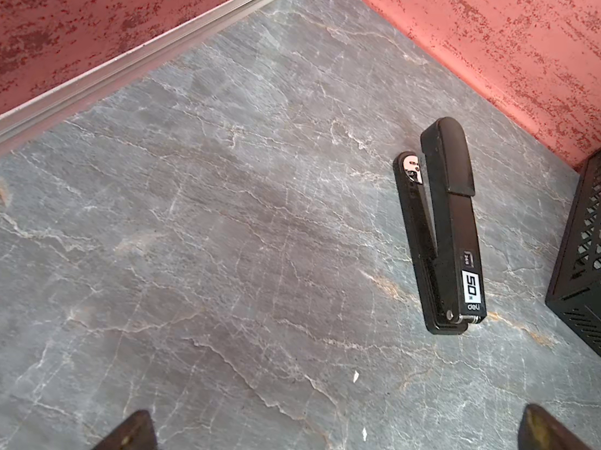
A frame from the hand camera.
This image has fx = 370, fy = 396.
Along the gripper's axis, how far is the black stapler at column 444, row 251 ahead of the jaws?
15.7 cm from the fingertips.
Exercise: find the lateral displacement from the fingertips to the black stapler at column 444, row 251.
Should be 7.5 cm to the right.
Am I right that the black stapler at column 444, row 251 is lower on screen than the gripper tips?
No.
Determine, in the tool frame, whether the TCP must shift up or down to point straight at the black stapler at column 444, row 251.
Go down.
